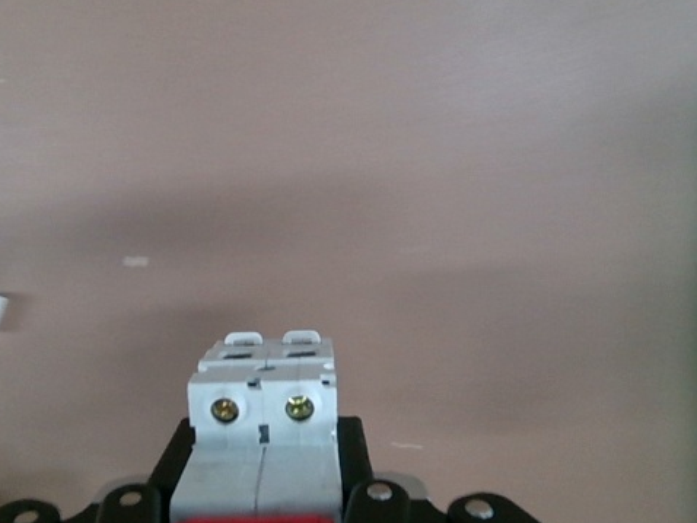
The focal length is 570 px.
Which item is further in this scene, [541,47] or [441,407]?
[441,407]

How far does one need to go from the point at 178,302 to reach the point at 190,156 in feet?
0.226

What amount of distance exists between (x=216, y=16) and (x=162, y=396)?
0.590 ft

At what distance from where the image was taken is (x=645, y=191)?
25.5 centimetres

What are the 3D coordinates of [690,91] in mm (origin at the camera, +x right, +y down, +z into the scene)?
(144, -73, 246)

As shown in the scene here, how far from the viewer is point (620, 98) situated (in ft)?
0.808

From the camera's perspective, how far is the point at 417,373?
27.2 centimetres

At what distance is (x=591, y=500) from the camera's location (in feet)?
0.935

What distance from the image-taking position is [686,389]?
27.3 cm

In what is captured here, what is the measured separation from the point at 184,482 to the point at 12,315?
19.2 centimetres

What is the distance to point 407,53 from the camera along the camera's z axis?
24.2 cm

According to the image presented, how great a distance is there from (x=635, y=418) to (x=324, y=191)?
181 millimetres

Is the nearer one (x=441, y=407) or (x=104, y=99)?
(x=104, y=99)

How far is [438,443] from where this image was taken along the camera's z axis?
0.915ft

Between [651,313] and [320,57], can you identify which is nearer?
[320,57]

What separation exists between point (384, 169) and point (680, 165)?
0.419 ft

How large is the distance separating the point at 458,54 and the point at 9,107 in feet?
0.665

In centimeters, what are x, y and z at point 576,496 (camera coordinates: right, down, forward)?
(11.0, 11.4, 28.5)

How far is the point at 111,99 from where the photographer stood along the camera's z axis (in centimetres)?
24.4

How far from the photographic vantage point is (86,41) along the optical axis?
0.238m

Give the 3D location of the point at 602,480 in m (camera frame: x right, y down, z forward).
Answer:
(0.122, 0.105, 0.283)
